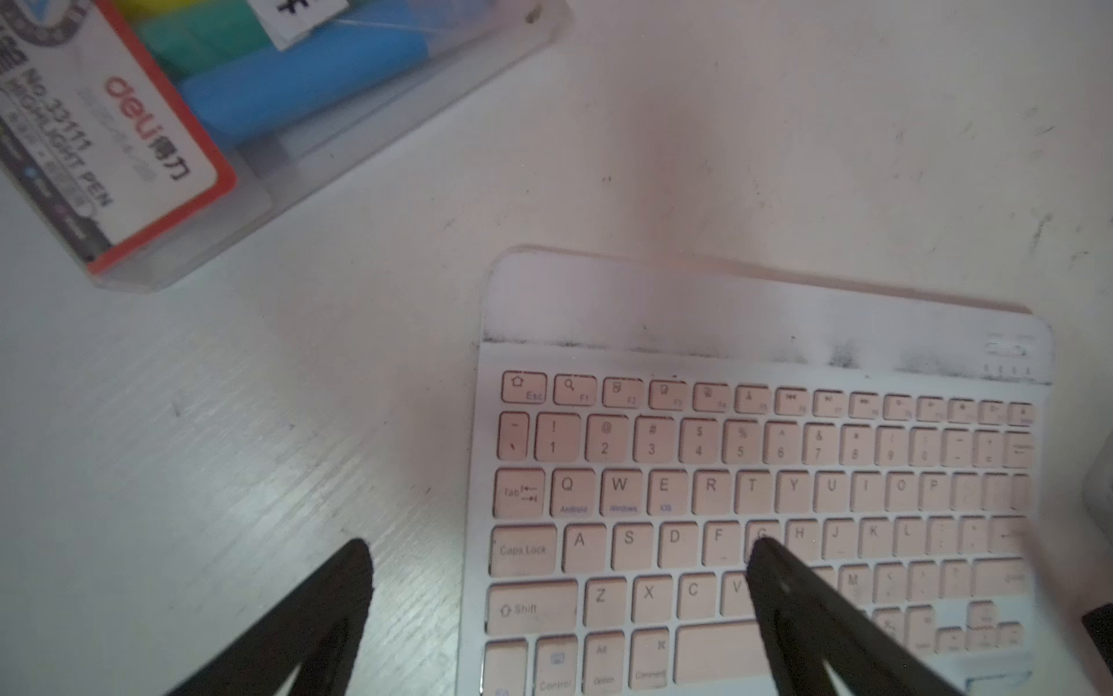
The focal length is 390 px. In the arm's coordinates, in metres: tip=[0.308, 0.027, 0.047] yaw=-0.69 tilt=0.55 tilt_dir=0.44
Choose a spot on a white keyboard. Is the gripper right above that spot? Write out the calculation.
White keyboard: pixel (651, 455)
Spot straight below the gripper: (533, 508)
Gap right in the image ≈ 0.042 m
Gap up in the image ≈ 0.014 m
Image right, in the arm's axes = (cos(yaw), sin(yaw)) = (cos(-0.69), sin(-0.69)) = (0.771, -0.637)
Image up, in the arm's axes = (-sin(yaw), cos(yaw)) = (0.637, 0.771)
Move = gap right × image right + gap up × image up = 0.042 × (0.771, -0.637) + 0.014 × (0.637, 0.771) = (0.041, -0.016) m
Target = tip + move = (0.308, 0.027) + (0.041, -0.016) = (0.349, 0.011) m
Distance to move = √(0.041² + (-0.016)²) = 0.044 m
Lined up (within 0.02 m)? 0.044 ≥ 0.02, so no
